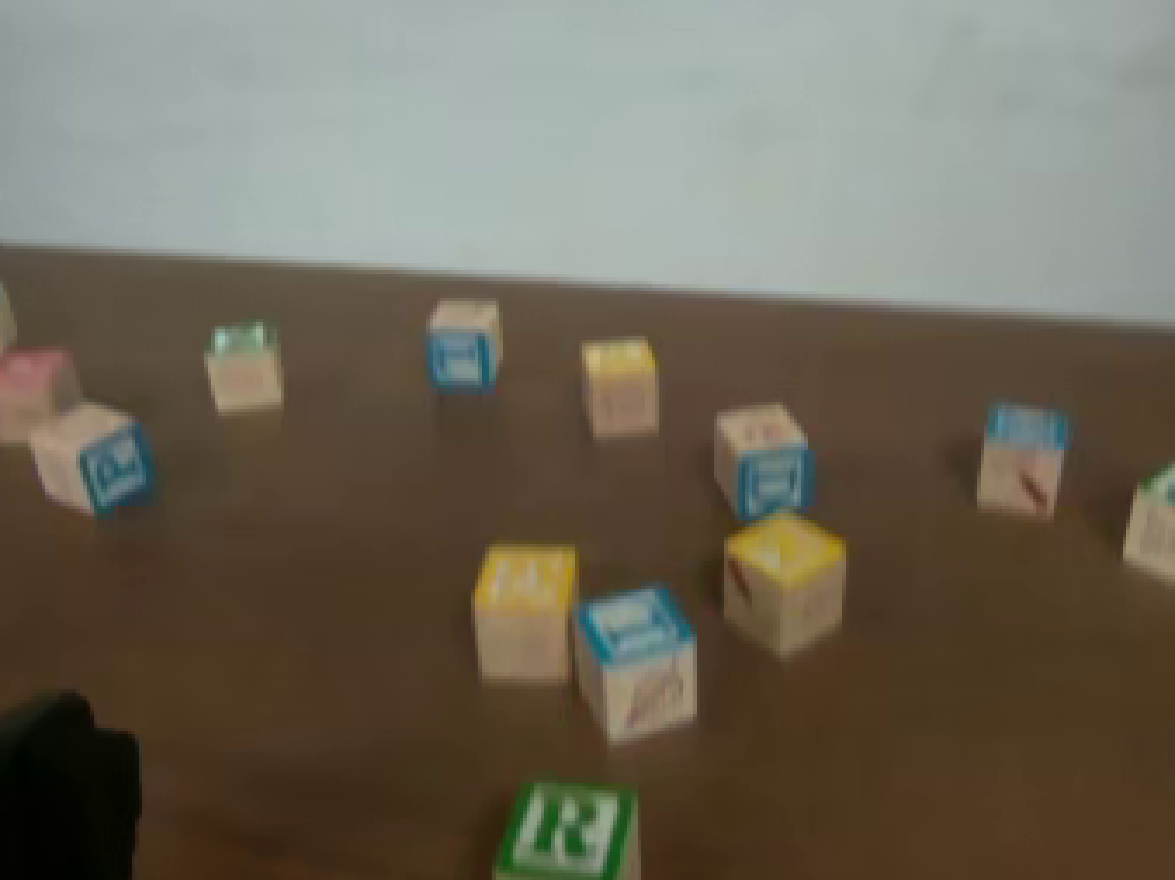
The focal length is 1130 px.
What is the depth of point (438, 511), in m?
0.46
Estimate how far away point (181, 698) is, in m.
0.36
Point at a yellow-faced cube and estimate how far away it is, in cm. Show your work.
Pixel: (525, 583)
Opposite edges: (518, 682), (527, 544)
Size in pixels = sqrt((527 - 518)^2 + (682 - 544)^2) = 138 px
True size ≈ 4.5 cm
Depth = focal length * true size / size in pixels = 1130 * 4.5 / 138 = 36.8 cm
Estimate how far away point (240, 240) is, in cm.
69.9
